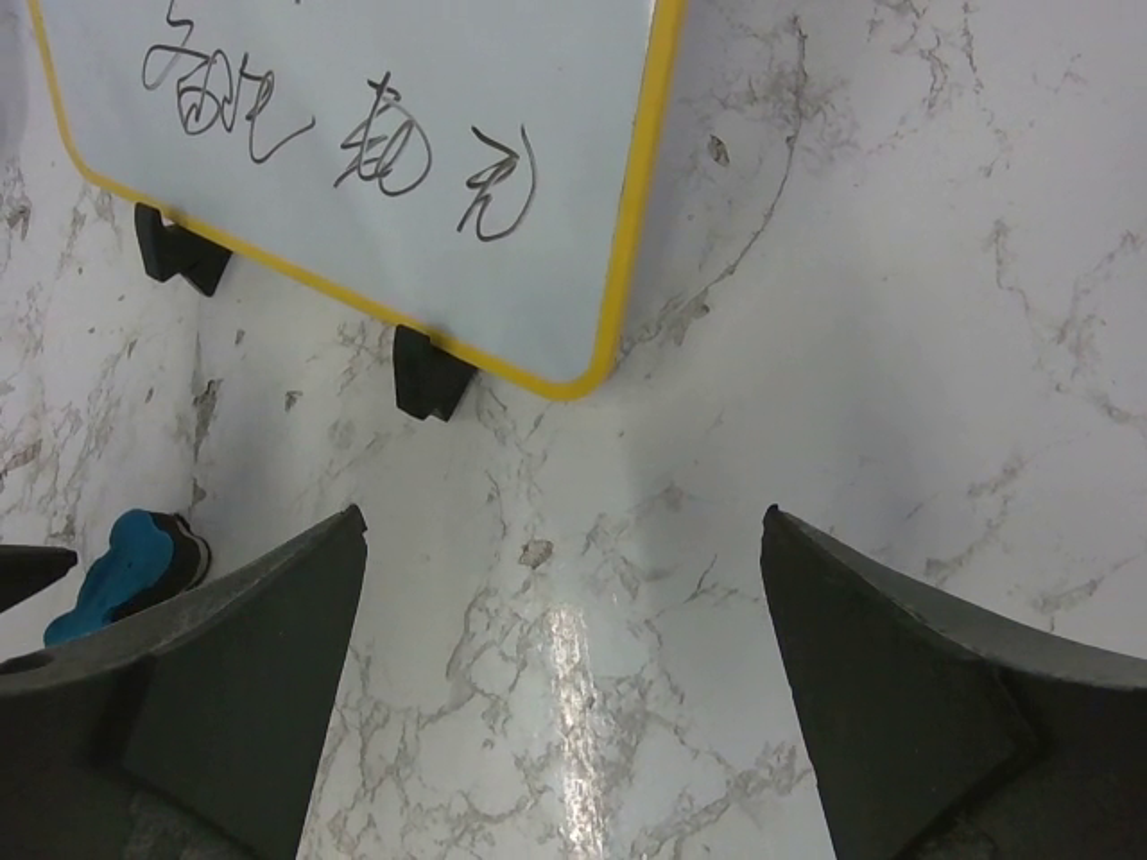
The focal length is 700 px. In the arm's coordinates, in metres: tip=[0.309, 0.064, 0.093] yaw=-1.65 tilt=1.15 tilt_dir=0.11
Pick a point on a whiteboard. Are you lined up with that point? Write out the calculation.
Whiteboard: at (436, 162)
Where the gripper would land if it went straight down: (658, 555)
Error right in the image ≈ -0.047 m
Error up in the image ≈ 0.113 m
Image right, in the arm's axes = (cos(yaw), sin(yaw)) = (cos(-1.65), sin(-1.65)) = (-0.079, -0.997)
Image up, in the arm's axes = (-sin(yaw), cos(yaw)) = (0.997, -0.079)
Move = error right * image right + error up * image up = -0.047 * (-0.079, -0.997) + 0.113 * (0.997, -0.079) = (0.116, 0.038) m
Goal = tip + move = (0.309, 0.064) + (0.116, 0.038) = (0.425, 0.102) m
Length of the move = sqrt(0.116^2 + 0.038^2) = 0.122 m
Lined up (within 0.02 m)? 0.122 >= 0.02, so no
